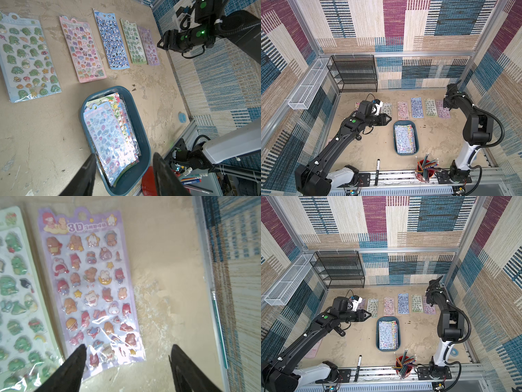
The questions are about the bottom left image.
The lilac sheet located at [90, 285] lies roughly 94 millimetres from the fingertips.
